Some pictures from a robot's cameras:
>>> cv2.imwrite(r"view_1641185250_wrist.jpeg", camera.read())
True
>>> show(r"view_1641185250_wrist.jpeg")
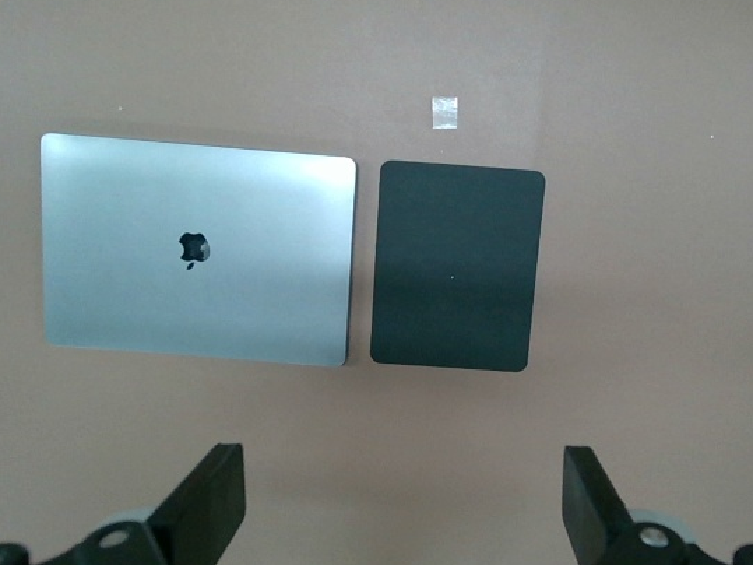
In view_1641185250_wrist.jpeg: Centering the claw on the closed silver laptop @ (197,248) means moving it 22.8 centimetres to the left and 3.5 centimetres up.
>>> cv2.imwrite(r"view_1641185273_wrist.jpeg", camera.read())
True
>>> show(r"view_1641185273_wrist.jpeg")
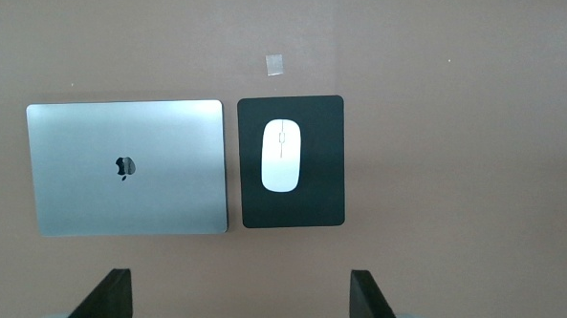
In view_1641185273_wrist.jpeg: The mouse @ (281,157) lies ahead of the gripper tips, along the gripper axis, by 41.7 centimetres.
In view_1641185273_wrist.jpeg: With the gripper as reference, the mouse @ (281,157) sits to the right.
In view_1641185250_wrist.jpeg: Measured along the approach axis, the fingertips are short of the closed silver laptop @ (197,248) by 37.2 centimetres.
